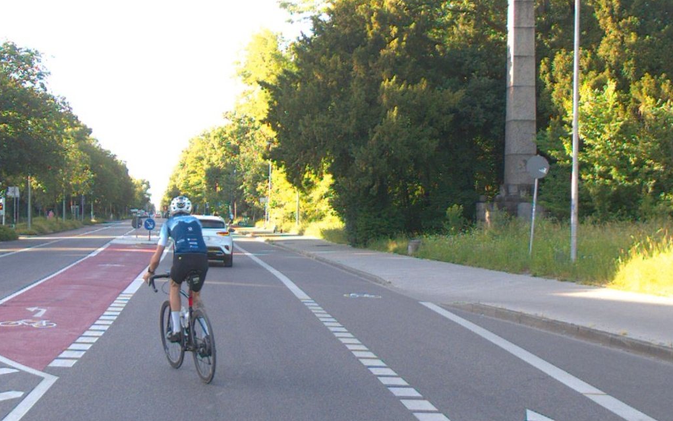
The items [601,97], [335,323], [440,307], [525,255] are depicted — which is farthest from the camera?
[601,97]

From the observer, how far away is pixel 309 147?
4652 cm

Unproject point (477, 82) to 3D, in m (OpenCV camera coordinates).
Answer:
(6.10, -5.30, 47.20)

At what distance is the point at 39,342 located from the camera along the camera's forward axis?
12.4 meters

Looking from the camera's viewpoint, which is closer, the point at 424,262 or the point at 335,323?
the point at 335,323

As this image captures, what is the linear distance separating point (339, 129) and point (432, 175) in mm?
4768

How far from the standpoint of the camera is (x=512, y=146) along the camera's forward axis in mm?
46005

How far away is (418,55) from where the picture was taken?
161 ft

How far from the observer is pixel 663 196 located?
41.4 m

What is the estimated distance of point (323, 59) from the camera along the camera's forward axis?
48257 millimetres

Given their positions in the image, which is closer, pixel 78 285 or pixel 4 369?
pixel 4 369

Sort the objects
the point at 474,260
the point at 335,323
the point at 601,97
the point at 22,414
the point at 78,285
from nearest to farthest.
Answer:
the point at 22,414
the point at 335,323
the point at 78,285
the point at 474,260
the point at 601,97

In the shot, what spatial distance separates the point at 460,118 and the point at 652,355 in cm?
3584

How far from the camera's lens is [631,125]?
42.2 meters

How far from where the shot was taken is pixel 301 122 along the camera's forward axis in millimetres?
44749

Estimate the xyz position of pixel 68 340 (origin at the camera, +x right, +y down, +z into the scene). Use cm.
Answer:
(-324, 151, 1269)

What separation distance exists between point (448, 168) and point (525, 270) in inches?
810

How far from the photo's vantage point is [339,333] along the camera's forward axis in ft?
48.5

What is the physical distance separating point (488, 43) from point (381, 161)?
10055 millimetres

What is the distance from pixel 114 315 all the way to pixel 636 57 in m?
32.8

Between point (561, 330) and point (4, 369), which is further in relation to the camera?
point (561, 330)

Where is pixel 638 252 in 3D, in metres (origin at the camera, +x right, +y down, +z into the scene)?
(6.62, 0.88, 24.17)

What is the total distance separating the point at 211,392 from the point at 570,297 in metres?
12.4
